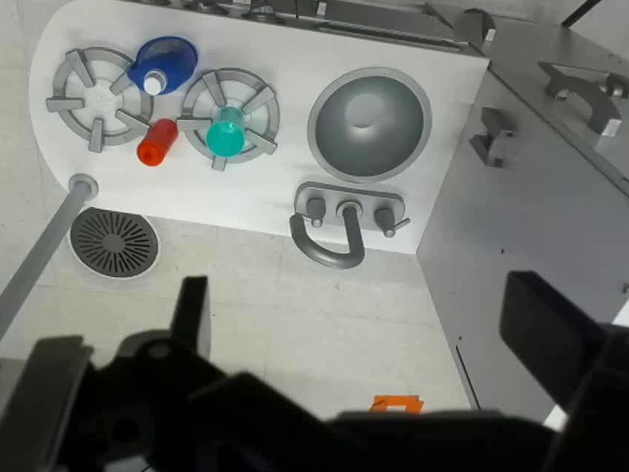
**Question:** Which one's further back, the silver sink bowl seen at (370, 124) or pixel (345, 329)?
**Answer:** pixel (345, 329)

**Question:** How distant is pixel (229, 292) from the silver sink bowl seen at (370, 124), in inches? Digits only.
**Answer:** 29.4

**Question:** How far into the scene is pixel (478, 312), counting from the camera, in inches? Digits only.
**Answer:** 24.7

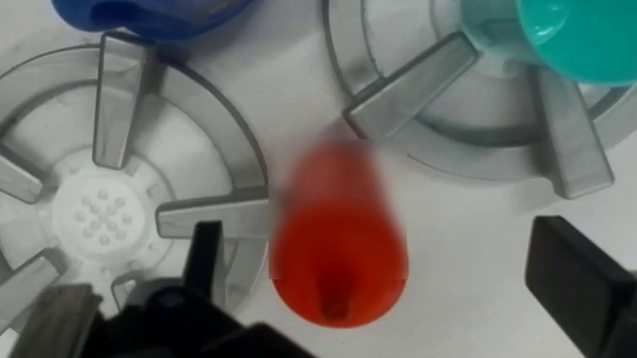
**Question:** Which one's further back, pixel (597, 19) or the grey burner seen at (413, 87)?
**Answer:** grey burner seen at (413, 87)

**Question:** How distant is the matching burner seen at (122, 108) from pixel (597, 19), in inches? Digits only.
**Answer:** 6.0

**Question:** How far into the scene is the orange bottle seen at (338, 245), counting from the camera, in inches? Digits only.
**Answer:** 5.2

